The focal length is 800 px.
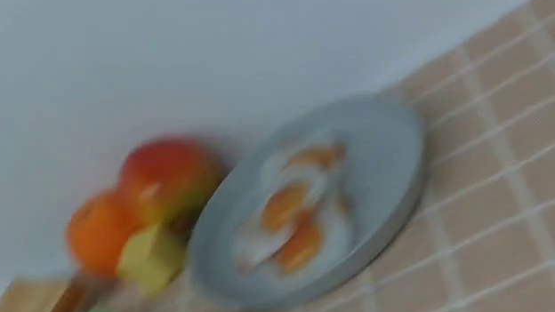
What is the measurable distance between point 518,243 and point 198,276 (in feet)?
0.700

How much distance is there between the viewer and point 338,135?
0.579 meters

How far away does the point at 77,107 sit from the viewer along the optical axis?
630mm

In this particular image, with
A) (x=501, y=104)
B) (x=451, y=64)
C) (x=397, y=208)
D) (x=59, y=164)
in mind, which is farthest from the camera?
(x=59, y=164)

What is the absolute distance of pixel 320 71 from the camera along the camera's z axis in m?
0.615

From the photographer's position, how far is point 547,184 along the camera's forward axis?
42.9 cm

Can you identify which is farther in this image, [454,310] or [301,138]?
[301,138]

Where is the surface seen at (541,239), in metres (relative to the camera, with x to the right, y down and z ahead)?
(0.126, 0.041, 0.404)

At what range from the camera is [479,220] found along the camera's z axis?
44.0 cm

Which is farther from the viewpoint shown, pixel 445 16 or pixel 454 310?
pixel 445 16

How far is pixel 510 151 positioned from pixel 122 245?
0.305 meters

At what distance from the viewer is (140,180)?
597 millimetres

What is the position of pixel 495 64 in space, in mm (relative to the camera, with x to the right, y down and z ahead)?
(137, -57, 537)

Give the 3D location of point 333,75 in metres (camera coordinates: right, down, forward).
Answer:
(0.042, -0.060, 0.617)

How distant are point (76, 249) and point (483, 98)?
1.074ft

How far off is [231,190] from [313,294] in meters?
0.153

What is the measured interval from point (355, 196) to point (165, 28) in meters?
0.191

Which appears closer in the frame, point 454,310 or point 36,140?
point 454,310

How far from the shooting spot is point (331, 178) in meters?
0.529

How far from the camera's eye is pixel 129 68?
610mm

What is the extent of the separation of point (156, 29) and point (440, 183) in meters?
0.239

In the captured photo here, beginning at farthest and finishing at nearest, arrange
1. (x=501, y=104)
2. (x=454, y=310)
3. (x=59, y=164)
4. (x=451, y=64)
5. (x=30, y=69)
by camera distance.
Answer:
(x=59, y=164) > (x=30, y=69) > (x=451, y=64) > (x=501, y=104) > (x=454, y=310)

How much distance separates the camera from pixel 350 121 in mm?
581
